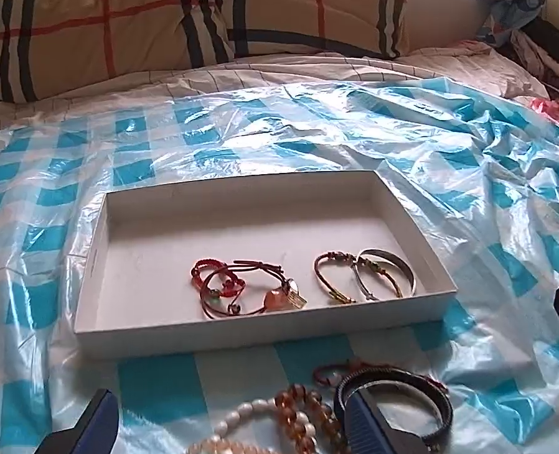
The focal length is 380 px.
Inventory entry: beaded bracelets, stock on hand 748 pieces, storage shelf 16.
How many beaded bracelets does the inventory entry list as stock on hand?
748 pieces

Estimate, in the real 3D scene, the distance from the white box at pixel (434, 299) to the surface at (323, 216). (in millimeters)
155

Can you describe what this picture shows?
A shallow white box with a few bracelets in it sits on a blue and white checked plastic sheet, with more bracelets in front of it, an open gripper at the bottom edge and plaid fabric behind.

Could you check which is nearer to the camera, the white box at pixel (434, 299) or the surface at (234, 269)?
white box at pixel (434, 299)

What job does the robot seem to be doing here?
It seems to be moving bracelets between the sheet and the white box, probably to sort or tidy them.

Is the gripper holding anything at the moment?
No, its jaws are open and don't appear to be holding anything.

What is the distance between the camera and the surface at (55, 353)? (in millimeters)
234

